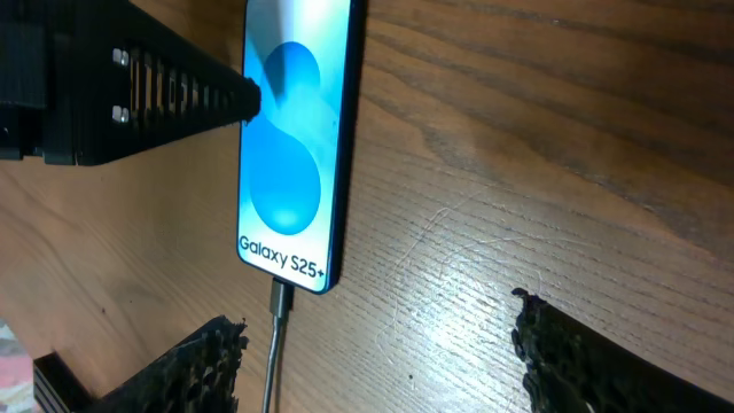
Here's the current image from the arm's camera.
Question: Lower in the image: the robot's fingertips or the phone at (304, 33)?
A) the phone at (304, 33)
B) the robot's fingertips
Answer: B

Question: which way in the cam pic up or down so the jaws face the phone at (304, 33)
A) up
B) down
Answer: A

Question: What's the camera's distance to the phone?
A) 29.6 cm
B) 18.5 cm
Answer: B

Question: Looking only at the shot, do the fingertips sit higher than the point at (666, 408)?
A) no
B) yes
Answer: B

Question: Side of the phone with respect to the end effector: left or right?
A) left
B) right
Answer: A

